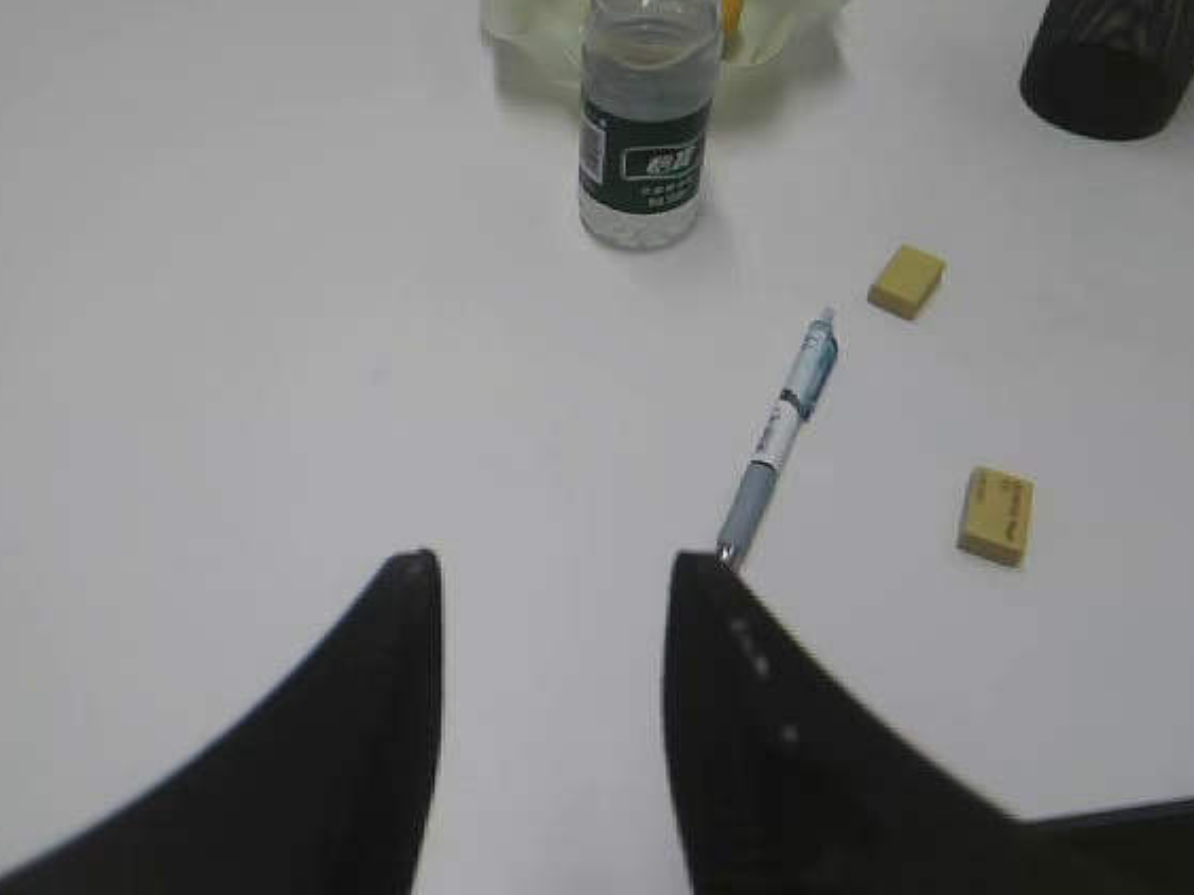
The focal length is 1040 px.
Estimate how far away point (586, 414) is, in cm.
43.7
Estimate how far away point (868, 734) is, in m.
0.081
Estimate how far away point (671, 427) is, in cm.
43.1
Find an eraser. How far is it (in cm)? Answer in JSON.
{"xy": [912, 274], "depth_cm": 47.0}
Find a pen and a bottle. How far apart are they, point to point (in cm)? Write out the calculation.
Pen: pixel (817, 355), depth ≈ 44.5 cm
Bottle: pixel (652, 26), depth ≈ 42.0 cm
Gap across the image ≈ 15.1 cm
Depth gap = 44.5 - 42.0 = 2.5 cm
Distance = sqrt(gap across the image^2 + depth gap^2) = sqrt(15.1^2 + 2.5^2) = 15.3 cm
